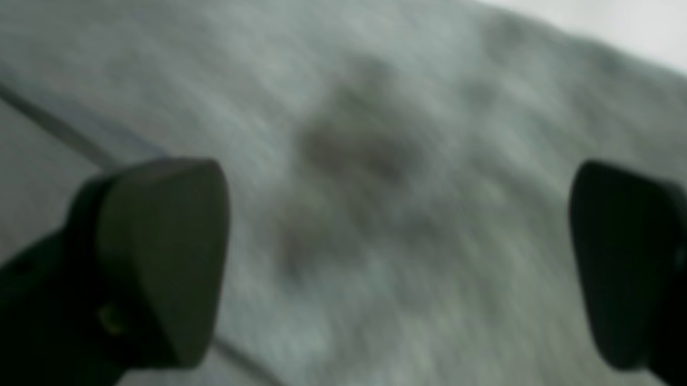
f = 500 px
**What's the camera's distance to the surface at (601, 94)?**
0.218 m

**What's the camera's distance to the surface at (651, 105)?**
0.213 m

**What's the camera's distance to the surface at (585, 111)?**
0.216 m

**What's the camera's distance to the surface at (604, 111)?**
0.215 m

